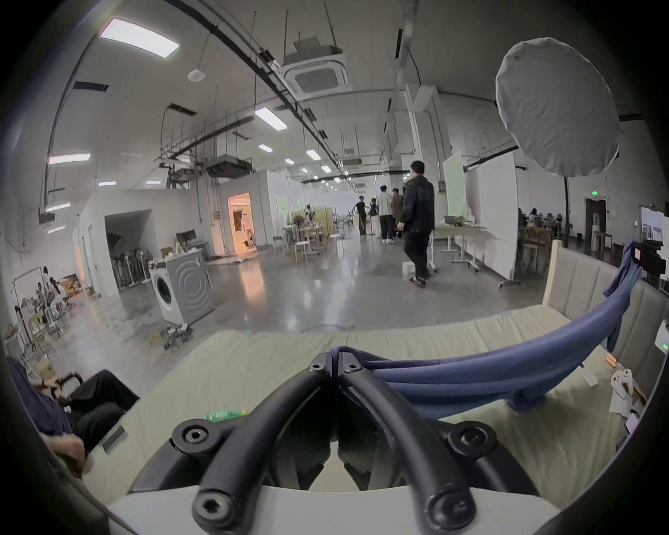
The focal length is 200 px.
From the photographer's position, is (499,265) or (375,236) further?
(375,236)

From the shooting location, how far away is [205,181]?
231.68 inches

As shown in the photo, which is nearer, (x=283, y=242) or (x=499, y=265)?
(x=499, y=265)

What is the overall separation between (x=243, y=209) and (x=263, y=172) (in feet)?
5.539

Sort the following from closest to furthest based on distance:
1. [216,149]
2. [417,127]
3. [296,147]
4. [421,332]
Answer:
1. [421,332]
2. [417,127]
3. [216,149]
4. [296,147]

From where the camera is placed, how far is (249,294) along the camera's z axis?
2976 mm

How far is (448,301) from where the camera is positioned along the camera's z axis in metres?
2.038

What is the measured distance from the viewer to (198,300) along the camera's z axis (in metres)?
2.076

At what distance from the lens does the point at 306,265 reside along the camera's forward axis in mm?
4391

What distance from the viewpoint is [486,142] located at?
484.2 cm

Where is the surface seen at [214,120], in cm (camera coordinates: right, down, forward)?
(-383.4, -473.3, 440.1)

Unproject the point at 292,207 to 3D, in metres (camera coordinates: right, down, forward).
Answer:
(-1.641, -2.370, 7.436)

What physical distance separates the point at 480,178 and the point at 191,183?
8.851 meters

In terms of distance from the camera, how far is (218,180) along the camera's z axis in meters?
6.603

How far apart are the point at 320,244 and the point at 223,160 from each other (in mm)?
4294

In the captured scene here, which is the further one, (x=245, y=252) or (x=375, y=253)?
(x=245, y=252)

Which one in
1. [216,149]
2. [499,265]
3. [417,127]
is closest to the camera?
[499,265]

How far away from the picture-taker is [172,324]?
1.912m

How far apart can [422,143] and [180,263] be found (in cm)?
637.1

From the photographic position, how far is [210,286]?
90.28 inches

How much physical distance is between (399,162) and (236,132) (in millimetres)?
6075

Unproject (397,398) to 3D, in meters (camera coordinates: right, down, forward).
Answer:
(0.025, 0.051, 0.065)

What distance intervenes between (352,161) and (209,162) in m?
5.259
